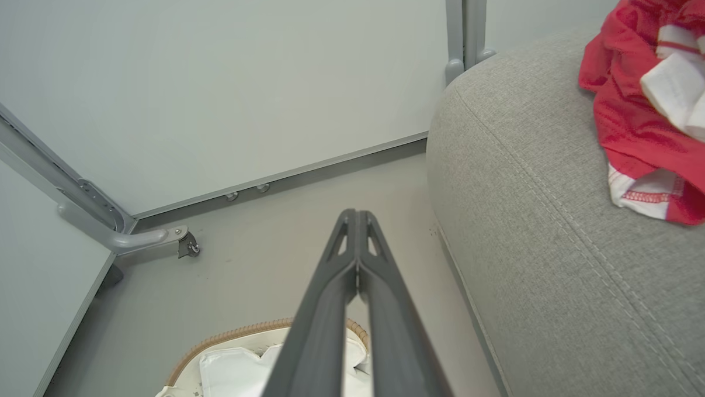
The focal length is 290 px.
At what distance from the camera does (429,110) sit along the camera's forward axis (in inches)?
25.84

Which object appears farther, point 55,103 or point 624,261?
point 55,103

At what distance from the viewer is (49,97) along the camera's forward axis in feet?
1.74

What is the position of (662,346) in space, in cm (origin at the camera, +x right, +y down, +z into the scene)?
(15.1, 7.2, 13.5)

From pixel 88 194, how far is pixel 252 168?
0.42 meters

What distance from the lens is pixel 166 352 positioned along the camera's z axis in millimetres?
547

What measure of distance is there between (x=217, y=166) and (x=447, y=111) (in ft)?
1.87

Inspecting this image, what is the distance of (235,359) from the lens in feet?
1.27

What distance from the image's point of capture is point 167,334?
57.3 cm

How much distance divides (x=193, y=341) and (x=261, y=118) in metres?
0.47

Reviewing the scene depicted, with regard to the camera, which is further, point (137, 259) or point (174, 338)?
point (137, 259)

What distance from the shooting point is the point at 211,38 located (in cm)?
50.2

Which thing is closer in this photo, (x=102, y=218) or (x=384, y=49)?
(x=384, y=49)

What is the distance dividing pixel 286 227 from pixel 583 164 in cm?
59.4

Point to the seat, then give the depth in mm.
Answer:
(534, 219), 212 mm

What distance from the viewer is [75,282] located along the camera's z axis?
576 mm

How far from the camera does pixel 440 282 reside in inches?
19.79

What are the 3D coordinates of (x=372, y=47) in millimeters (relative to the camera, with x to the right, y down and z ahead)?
(39, -293, 548)
